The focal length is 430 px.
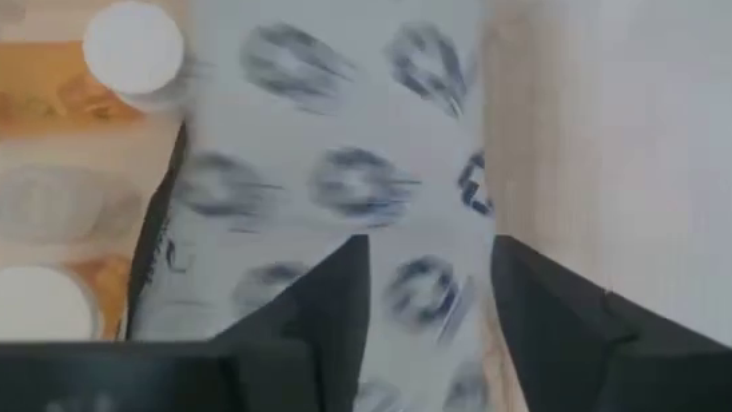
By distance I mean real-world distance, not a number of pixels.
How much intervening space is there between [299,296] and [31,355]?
4.2 cm

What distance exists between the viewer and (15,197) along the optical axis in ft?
0.72

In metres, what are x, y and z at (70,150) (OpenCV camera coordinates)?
(-0.148, -0.028, 0.222)

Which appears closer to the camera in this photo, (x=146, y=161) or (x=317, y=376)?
(x=317, y=376)

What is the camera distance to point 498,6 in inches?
9.68

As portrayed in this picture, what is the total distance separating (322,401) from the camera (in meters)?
0.07

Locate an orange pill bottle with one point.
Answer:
(42,102)

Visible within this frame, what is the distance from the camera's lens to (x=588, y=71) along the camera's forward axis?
25.0 centimetres

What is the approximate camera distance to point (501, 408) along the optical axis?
20.1 cm

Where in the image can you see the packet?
(349, 155)

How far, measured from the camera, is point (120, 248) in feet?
0.73

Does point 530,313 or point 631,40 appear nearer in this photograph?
point 530,313

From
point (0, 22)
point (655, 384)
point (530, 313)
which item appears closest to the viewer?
point (655, 384)

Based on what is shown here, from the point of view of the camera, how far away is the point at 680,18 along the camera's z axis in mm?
259

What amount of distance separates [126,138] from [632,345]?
236mm

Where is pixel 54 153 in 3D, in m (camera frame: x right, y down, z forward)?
(-0.155, -0.026, 0.221)

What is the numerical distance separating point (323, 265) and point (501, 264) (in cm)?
4.1

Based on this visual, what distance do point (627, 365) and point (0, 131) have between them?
0.27m

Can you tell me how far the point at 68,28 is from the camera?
222 mm
